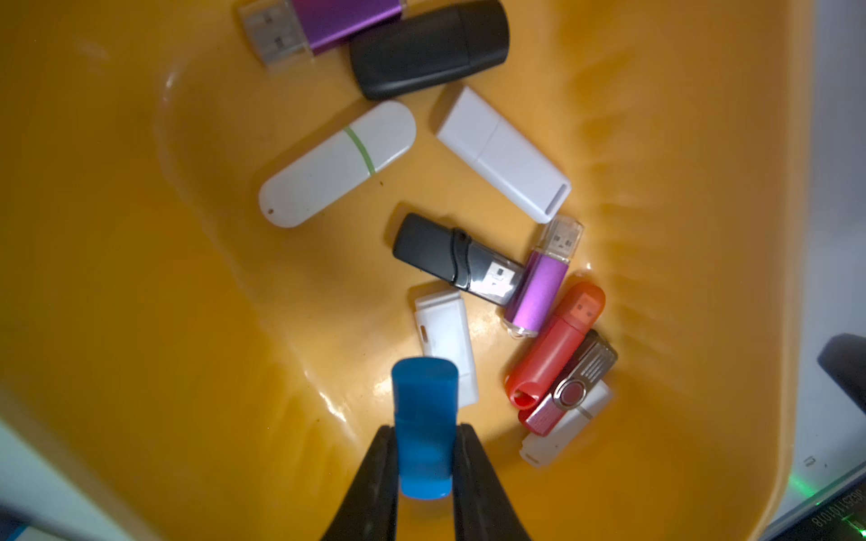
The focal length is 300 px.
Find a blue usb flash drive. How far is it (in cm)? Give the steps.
Pixel: (425, 397)
Opposite edges: (424, 357), (424, 499)
Apparent size = 499 - 357 = 142 px
Real size ≈ 3.9 cm
Distance from the camera = focal length * real size / apparent size = 300 * 3.9 / 142 = 8.2 cm
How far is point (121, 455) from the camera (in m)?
0.063
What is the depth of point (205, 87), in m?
0.091
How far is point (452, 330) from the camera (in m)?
0.125
